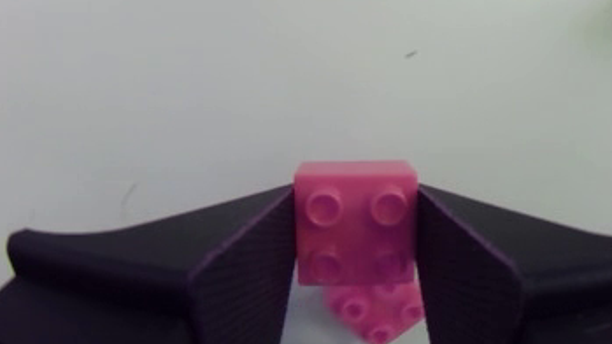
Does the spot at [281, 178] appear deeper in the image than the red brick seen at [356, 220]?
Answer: Yes.
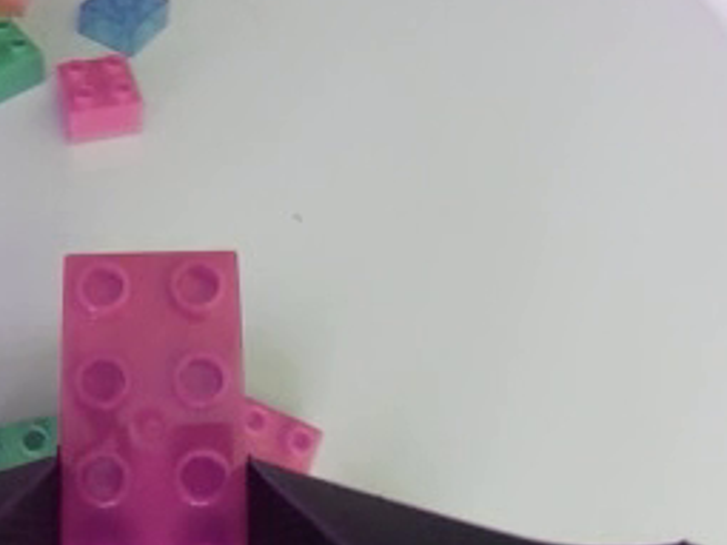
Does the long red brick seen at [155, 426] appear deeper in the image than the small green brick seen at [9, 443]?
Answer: No.
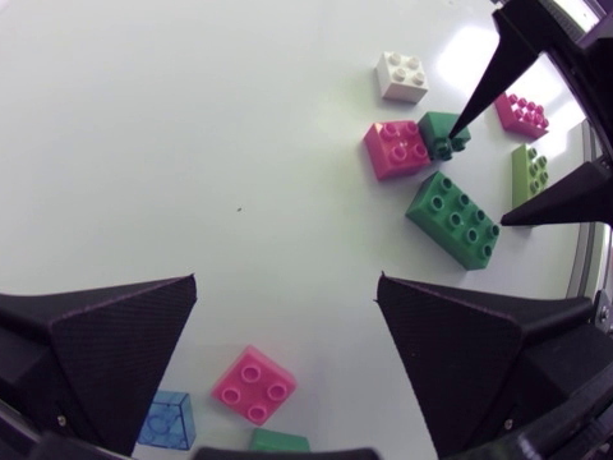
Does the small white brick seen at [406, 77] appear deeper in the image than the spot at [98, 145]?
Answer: Yes.
